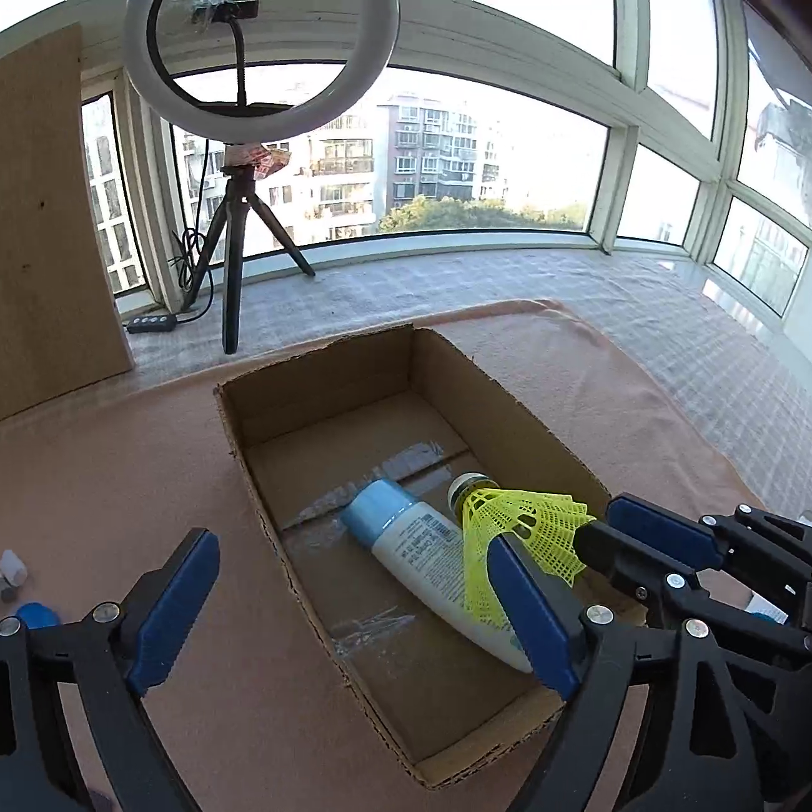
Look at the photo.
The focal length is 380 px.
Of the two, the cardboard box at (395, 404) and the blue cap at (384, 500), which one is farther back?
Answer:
The cardboard box.
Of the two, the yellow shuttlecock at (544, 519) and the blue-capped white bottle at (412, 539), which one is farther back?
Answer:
The blue-capped white bottle.
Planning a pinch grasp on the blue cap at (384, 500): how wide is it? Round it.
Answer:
3 centimetres.
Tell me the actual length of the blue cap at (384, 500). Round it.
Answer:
4 centimetres.
